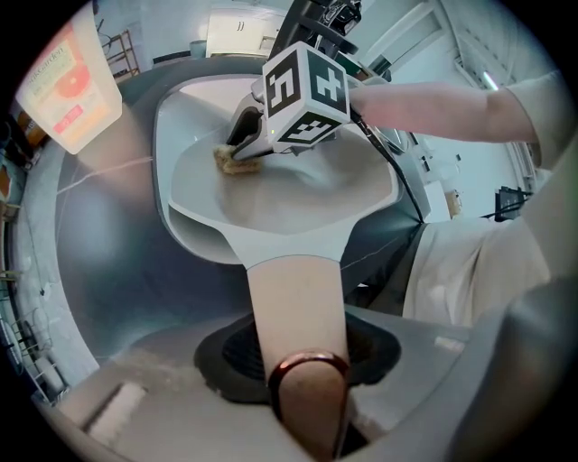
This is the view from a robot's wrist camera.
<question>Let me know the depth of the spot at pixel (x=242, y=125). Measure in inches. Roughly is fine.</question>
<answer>6 inches or so.</answer>
